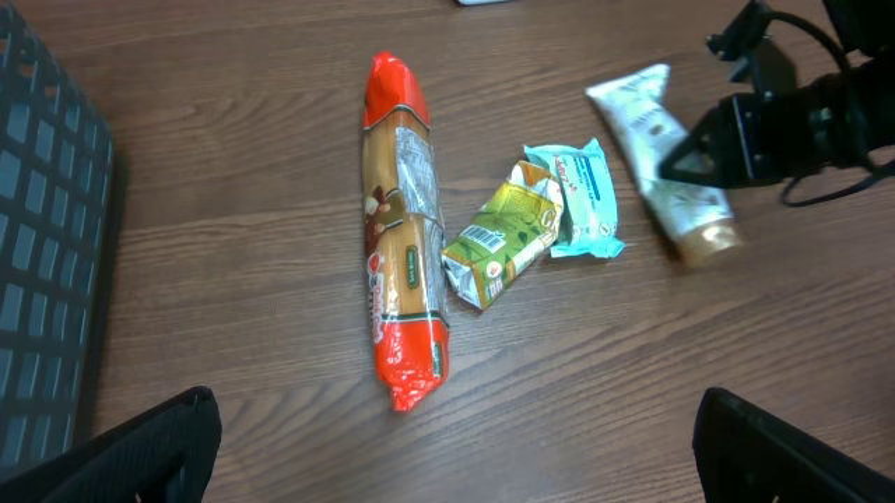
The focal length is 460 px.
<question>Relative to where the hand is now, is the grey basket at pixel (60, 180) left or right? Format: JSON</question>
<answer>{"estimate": "left"}</answer>
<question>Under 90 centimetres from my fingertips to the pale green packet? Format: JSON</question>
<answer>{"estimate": true}</answer>
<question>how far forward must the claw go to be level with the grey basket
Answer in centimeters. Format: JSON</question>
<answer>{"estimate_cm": 22.0}</answer>
